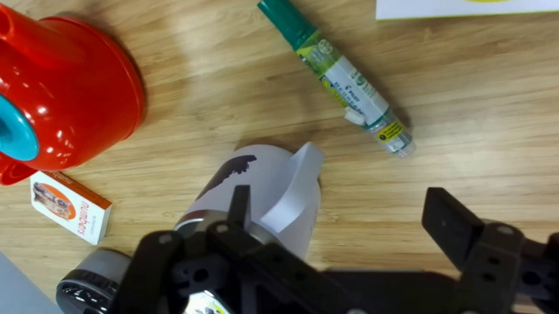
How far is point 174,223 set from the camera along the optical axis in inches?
14.86

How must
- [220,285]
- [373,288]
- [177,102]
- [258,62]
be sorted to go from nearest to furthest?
[373,288] → [220,285] → [258,62] → [177,102]

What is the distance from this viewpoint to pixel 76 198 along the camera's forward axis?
1.261 feet

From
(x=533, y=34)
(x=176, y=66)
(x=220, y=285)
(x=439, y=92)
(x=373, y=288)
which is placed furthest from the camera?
(x=176, y=66)

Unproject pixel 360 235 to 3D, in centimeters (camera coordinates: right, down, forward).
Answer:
(7.6, 7.2, 30.1)

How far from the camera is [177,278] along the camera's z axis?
0.106m

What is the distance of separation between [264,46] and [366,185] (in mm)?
137

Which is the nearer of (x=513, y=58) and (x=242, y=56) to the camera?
(x=513, y=58)

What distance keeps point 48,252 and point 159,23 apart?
1.614 feet

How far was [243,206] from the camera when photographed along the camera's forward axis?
0.134 m

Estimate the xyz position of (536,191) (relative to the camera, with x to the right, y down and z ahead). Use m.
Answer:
(0.180, 0.023, 0.226)

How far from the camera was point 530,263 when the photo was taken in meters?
0.112

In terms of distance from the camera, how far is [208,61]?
9.49 inches

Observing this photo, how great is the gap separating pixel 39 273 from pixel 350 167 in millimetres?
651

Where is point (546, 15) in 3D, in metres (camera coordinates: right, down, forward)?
(0.141, -0.075, 0.169)

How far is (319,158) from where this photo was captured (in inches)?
8.53

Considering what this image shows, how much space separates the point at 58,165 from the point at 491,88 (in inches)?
11.79

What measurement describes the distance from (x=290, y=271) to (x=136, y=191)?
1.052ft

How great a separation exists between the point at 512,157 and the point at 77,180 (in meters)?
0.435

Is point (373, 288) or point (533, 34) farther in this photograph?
point (533, 34)

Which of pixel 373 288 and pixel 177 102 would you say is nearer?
pixel 373 288

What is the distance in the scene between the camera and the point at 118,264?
0.438 meters

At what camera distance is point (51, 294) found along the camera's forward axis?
65.2 cm
